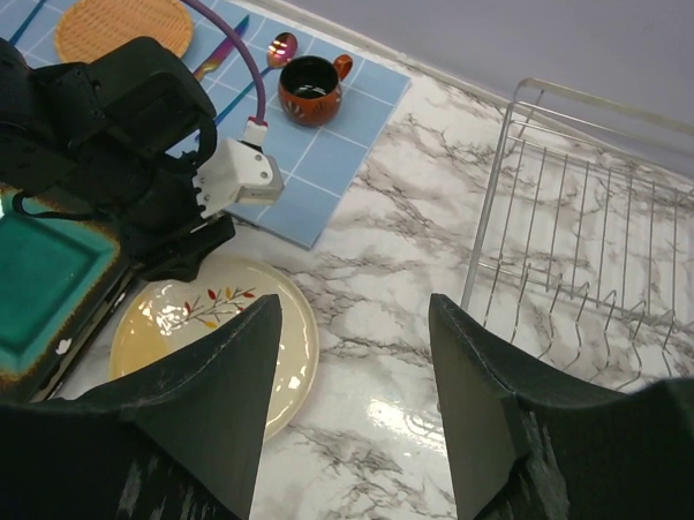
Is the cream-yellow plate near (173,313) located on the left relative to the gripper in this image?
Answer:
yes
How far to go forward till I'm level with the cream-yellow plate near (173,313)?
Answer:
17.6 cm
